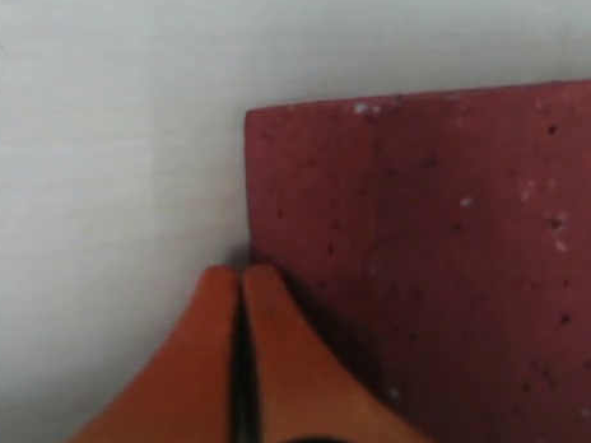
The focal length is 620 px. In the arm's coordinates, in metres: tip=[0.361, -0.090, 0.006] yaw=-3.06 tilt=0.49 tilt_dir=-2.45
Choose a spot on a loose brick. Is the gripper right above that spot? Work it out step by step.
Loose brick: at (465, 280)
Where the gripper would land: (218, 298)
Error right in the picture ≈ 0.018 m
Error up in the picture ≈ 0.016 m
Picture right, in the arm's axes = (cos(yaw), sin(yaw)) = (cos(-3.06), sin(-3.06)) = (-0.997, -0.082)
Picture up, in the arm's axes = (-sin(yaw), cos(yaw)) = (0.082, -0.997)
Move = error right × picture right + error up × picture up = 0.018 × (-0.997, -0.082) + 0.016 × (0.082, -0.997) = (-0.017, -0.017) m
Goal = tip + move = (0.361, -0.090) + (-0.017, -0.017) = (0.344, -0.107) m
Length of the move = √((-0.017)² + (-0.017)²) = 0.024 m
Lined up (within 0.02 m)? 0.024 ≥ 0.02, so no
